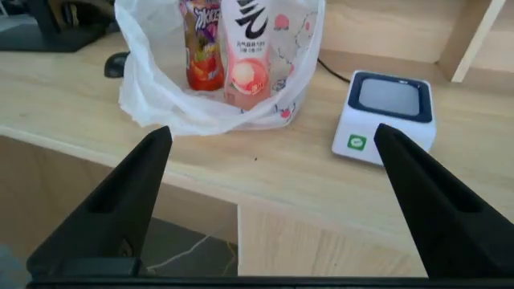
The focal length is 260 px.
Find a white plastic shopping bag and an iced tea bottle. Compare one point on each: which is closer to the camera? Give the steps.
White plastic shopping bag: pixel (161, 96), depth: about 32.8 cm
Iced tea bottle: pixel (201, 45), depth: about 41.0 cm
Compare the depths: 32.8 < 41.0
Answer: white plastic shopping bag
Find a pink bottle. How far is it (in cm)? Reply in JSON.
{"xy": [250, 56], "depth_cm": 32.9}
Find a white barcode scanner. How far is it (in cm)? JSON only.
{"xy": [386, 116], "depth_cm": 28.4}
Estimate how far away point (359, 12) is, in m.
0.60
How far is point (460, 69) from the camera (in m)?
0.51
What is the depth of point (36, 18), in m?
0.65
